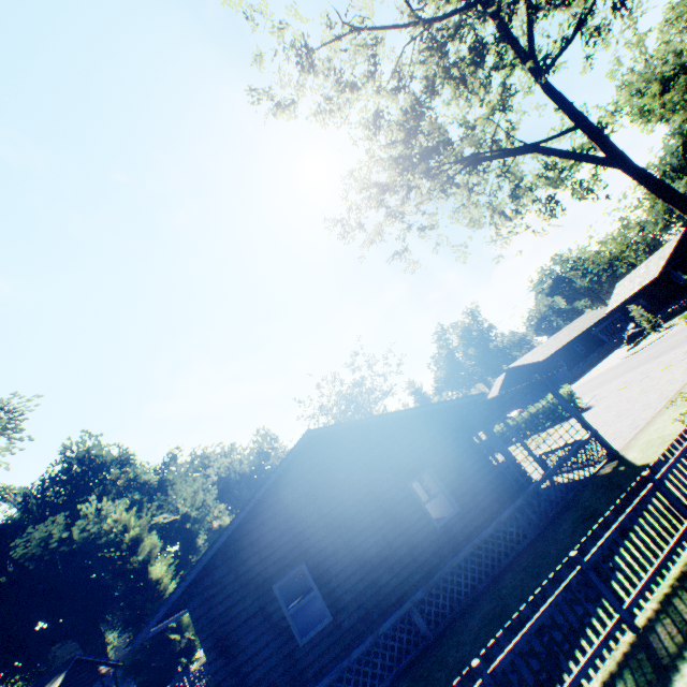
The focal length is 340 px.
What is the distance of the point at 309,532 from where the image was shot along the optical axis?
34.3ft

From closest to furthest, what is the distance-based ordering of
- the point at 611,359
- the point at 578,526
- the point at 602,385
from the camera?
the point at 578,526 → the point at 602,385 → the point at 611,359

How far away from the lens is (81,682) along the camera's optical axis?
2386cm

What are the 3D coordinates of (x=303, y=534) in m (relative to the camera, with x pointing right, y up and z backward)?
(-1.22, -5.78, -10.42)

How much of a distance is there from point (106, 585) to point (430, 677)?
138 ft

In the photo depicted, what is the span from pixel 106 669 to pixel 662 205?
106897 millimetres

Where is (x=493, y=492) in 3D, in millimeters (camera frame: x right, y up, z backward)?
(5109, -5072, -11719)

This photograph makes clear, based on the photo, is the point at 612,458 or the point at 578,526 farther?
the point at 612,458

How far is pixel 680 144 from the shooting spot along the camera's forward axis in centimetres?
4578

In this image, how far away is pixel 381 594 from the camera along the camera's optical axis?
390 inches

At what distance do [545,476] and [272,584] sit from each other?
9699mm

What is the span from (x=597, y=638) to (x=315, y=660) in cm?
695

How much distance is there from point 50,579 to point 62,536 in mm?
3489

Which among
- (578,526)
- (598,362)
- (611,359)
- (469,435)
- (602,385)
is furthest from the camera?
(598,362)

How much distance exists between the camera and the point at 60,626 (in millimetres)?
29922

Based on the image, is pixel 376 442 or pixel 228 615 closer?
pixel 228 615

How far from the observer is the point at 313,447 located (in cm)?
1175

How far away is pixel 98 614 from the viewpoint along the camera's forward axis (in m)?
34.4

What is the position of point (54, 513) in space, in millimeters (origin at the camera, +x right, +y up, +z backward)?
(-31898, -18760, -37875)

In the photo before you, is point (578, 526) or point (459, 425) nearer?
point (578, 526)

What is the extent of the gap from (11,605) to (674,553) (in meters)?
43.8

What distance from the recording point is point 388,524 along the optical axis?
10.8 meters

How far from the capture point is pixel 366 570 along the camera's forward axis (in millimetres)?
10148
